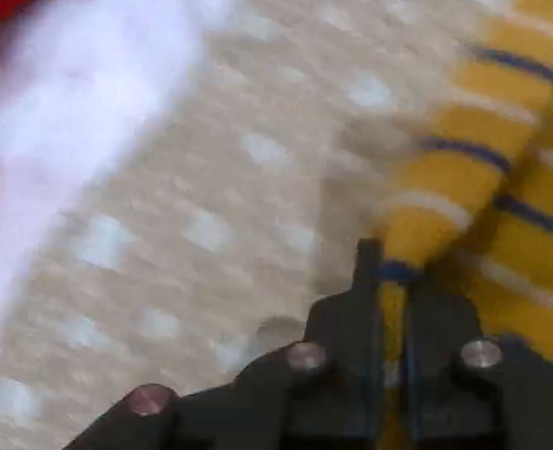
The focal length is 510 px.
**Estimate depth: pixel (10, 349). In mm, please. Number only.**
152

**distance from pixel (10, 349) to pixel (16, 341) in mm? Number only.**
4

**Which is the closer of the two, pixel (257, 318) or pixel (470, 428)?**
pixel (470, 428)

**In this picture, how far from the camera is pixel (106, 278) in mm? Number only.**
153

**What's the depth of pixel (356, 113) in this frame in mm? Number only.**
157

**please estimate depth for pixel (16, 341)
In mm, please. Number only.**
153

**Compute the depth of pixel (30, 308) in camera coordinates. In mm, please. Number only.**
157

